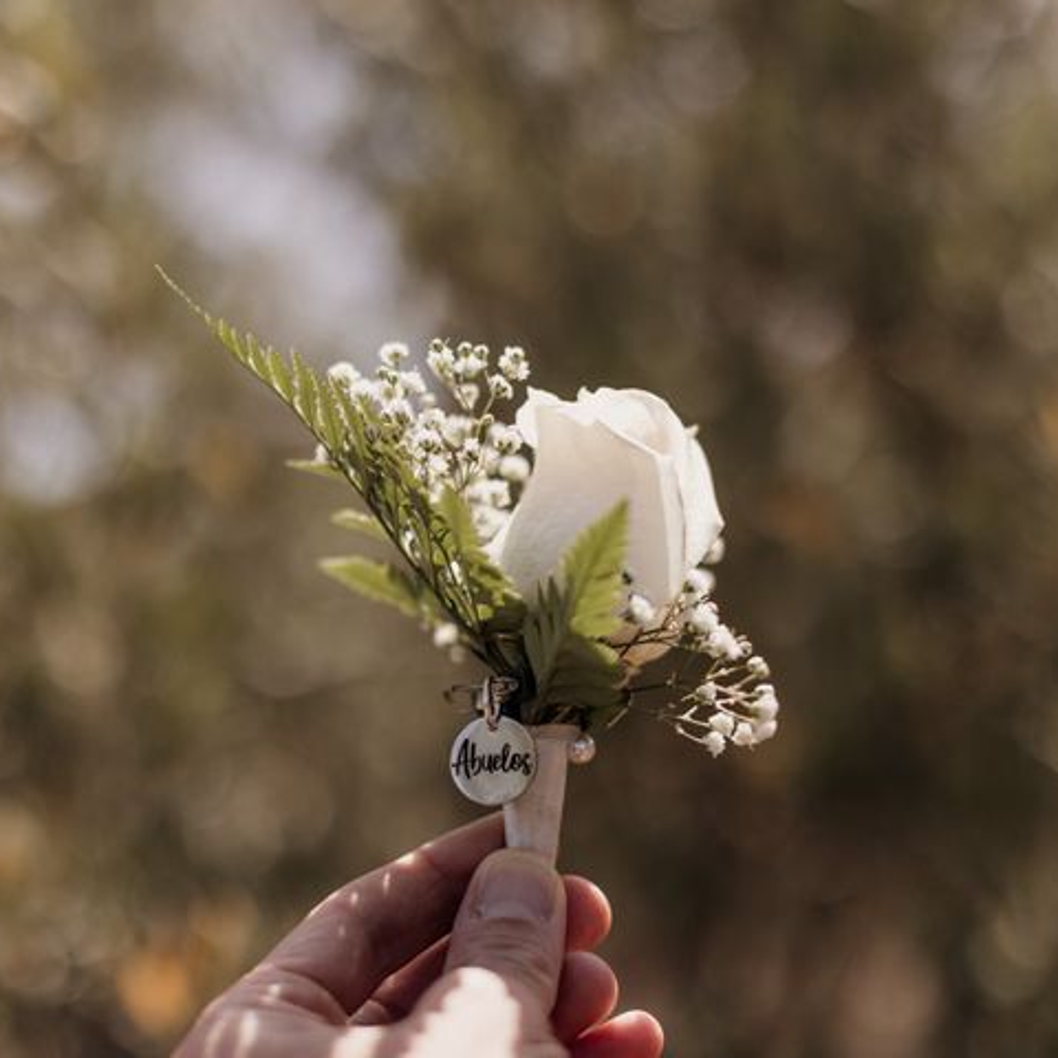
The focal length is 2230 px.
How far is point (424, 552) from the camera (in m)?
0.457
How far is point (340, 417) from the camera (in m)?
0.453
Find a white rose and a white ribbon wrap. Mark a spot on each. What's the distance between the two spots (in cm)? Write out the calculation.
White rose: at (605, 477), depth ≈ 45.2 cm
White ribbon wrap: at (543, 794), depth ≈ 47.3 cm
Difference across the image ≈ 6.8 cm
Depth difference = 47.3 - 45.2 = 2.1 cm
Distance = √(difference across the image² + depth difference²) = √(6.8² + 2.1²) = 7.1 cm
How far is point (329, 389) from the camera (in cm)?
45.1
